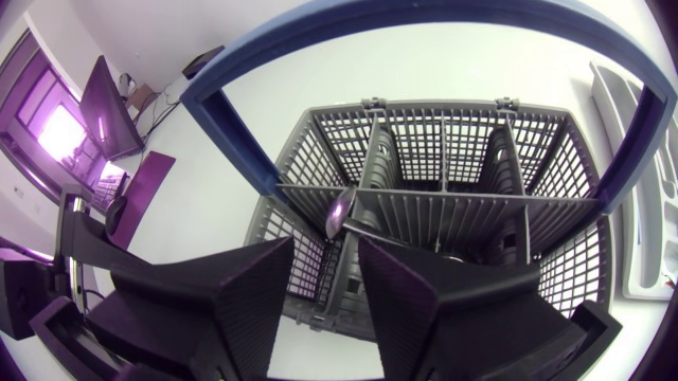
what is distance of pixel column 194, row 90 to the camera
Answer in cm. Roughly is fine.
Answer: about 8 cm
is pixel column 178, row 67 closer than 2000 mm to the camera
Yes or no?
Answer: yes
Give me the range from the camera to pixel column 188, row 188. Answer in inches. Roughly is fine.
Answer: about 16 in
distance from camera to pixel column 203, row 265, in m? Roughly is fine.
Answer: about 0.05 m
